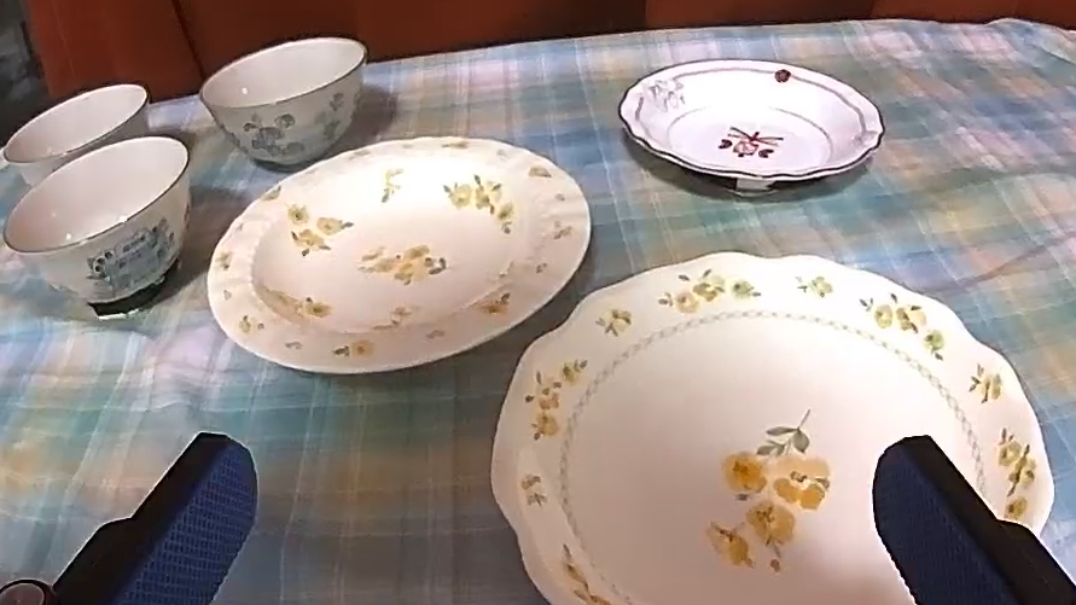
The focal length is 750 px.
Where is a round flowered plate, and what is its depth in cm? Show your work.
Location: (401, 255)
Edge pixels: (207, 302), (587, 207)
Size in pixels = sqrt((587 - 207)**2 + (302 - 207)**2) = 392 px
True size ~ 20.5 cm
Distance from the camera = focal length * true size / size in pixels = 750 * 20.5 / 392 = 39.2 cm
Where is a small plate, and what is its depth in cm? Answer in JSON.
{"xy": [751, 128], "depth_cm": 51.6}
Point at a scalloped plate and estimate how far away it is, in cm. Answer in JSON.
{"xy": [763, 466], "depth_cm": 28.0}
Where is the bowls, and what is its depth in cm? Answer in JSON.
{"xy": [99, 207], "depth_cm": 41.1}
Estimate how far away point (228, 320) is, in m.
0.34
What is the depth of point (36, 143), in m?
0.48
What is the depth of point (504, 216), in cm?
42.2
